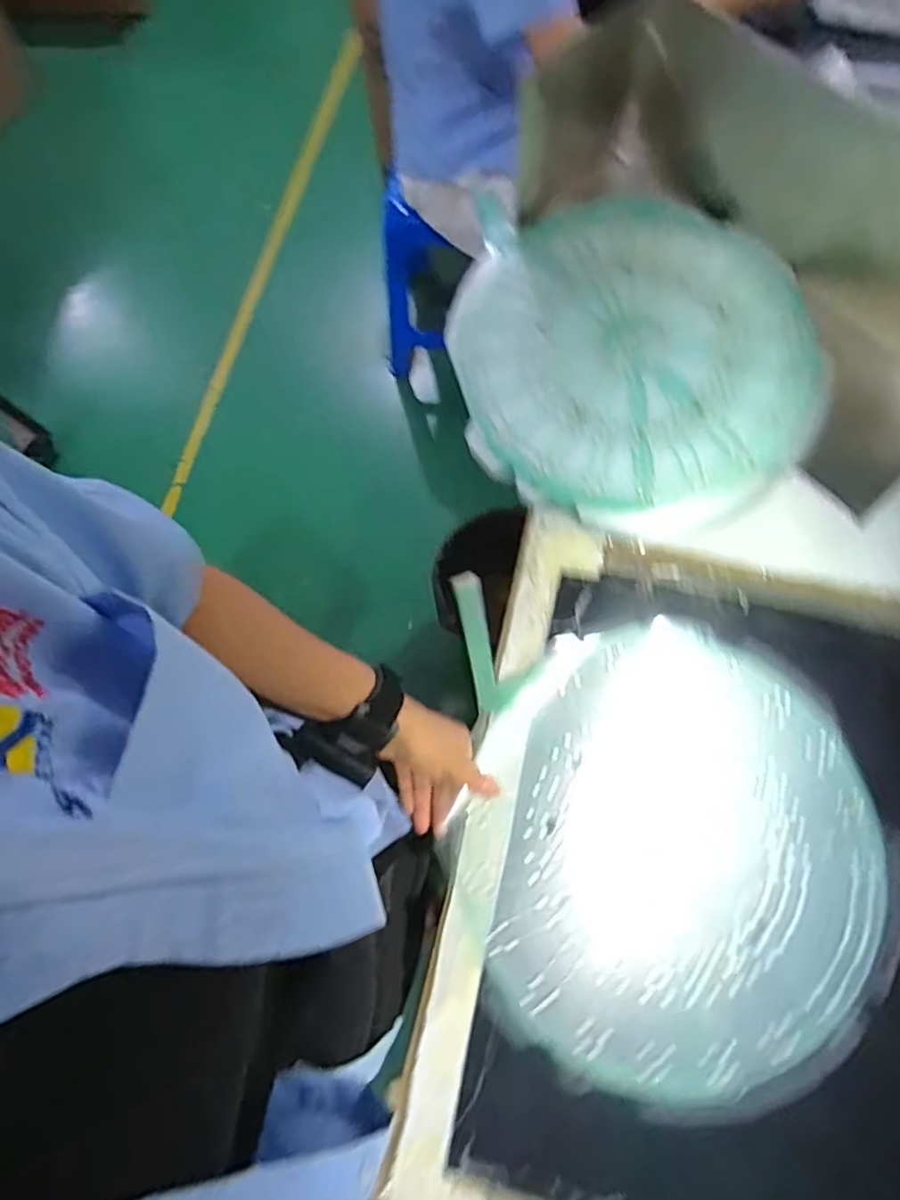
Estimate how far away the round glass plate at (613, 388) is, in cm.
61.2
